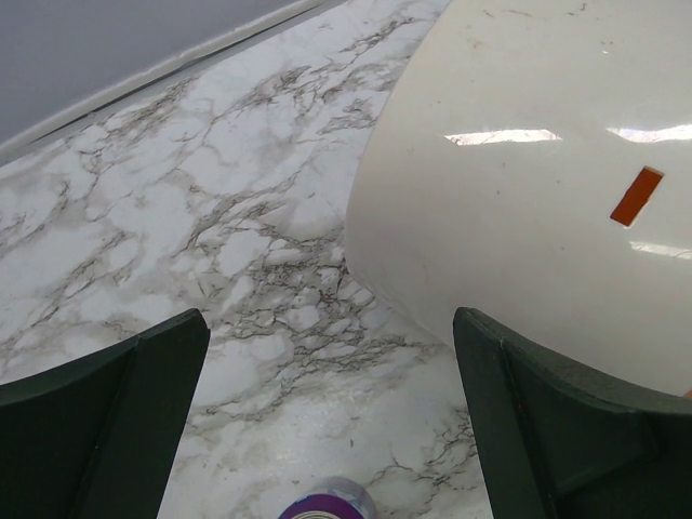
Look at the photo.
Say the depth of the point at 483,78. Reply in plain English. Depth: 17.6cm.
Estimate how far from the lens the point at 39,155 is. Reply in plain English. About 49.5cm.
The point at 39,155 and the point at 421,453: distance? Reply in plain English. About 53.3cm, straight-line.
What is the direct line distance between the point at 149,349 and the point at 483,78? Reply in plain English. Estimated: 16.1cm.
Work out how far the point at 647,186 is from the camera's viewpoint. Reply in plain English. Its depth is about 15.4cm.
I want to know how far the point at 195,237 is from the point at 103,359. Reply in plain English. roughly 35.9cm
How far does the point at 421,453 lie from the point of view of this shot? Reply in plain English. Approximately 34.7cm.
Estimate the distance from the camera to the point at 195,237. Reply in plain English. I'd estimate 43.7cm.
